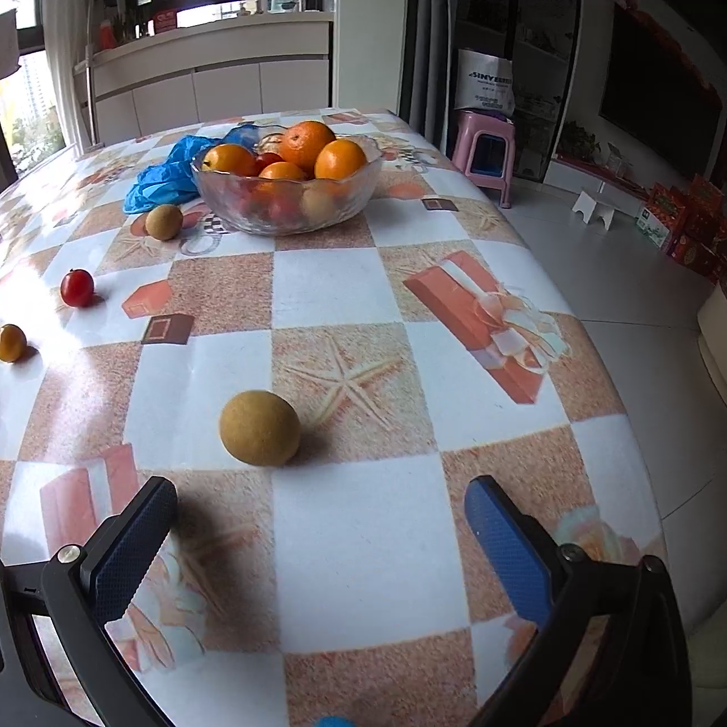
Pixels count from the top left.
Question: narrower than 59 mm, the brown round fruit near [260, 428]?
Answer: Yes.

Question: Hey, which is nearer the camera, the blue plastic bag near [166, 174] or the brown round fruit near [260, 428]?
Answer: The brown round fruit.

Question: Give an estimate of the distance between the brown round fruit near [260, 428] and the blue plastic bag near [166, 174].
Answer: 247 mm.

